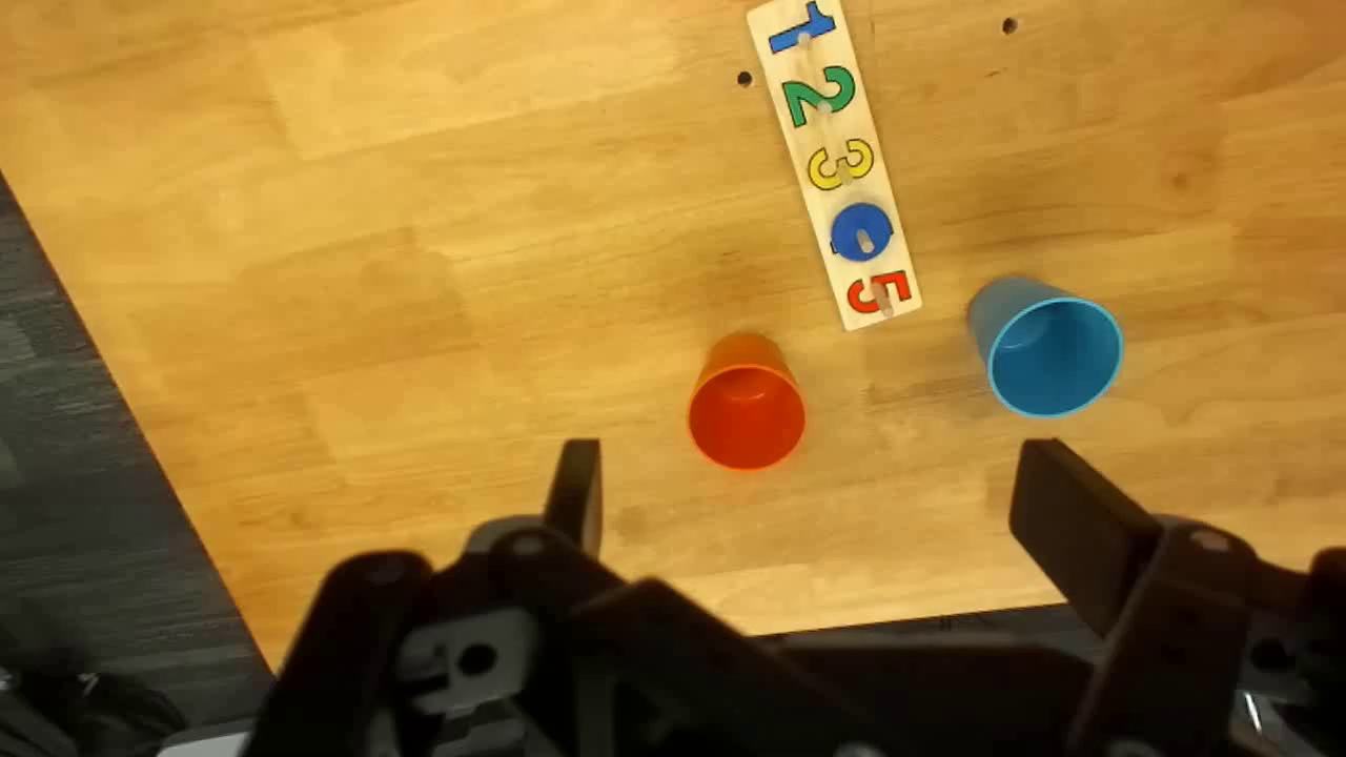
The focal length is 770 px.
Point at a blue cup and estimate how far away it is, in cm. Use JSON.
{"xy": [1054, 356], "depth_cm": 51.0}
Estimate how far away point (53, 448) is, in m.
1.493
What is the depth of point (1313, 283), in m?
0.503
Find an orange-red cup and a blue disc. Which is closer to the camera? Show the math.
Orange-red cup: pixel (748, 415), depth ≈ 56.5 cm
Blue disc: pixel (862, 231), depth ≈ 50.9 cm
Compare the depths: 50.9 < 56.5
Closer to the camera: blue disc
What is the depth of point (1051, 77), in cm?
46.6
